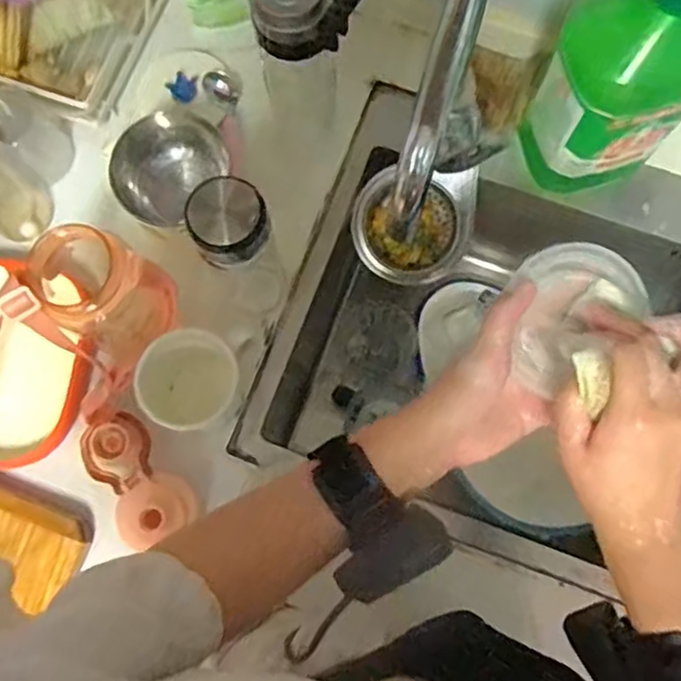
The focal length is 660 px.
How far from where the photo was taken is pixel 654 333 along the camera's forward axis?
38.6cm

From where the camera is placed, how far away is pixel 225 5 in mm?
701

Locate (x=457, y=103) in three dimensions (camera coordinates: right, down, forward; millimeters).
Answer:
(108, -219, 612)

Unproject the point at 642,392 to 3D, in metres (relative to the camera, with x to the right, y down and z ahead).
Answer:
(0.162, 0.028, 0.355)

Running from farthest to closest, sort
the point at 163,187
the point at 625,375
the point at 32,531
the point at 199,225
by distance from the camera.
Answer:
the point at 163,187
the point at 32,531
the point at 199,225
the point at 625,375

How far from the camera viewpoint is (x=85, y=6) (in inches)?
28.63

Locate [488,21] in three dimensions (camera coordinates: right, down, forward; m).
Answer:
(0.160, -0.344, 0.716)

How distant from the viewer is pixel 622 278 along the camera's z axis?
42.4 cm

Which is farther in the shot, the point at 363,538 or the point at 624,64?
the point at 624,64

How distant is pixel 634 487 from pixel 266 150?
0.489 m

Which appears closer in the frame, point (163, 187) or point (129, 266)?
point (129, 266)

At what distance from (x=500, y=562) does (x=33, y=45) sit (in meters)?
0.733

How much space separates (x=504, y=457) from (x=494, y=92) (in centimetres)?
41.8

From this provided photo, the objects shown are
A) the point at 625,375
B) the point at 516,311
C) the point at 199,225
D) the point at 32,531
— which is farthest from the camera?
the point at 32,531

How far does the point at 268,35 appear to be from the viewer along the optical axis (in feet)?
1.763

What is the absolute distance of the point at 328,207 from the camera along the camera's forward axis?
0.715 metres

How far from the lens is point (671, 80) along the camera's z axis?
1.803ft

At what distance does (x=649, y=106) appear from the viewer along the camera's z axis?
0.567 meters

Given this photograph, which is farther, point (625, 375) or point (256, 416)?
point (256, 416)

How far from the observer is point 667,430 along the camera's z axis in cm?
35.7

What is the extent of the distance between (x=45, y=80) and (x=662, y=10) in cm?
61.7

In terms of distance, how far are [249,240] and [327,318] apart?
0.370 m

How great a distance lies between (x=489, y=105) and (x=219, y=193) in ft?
1.240
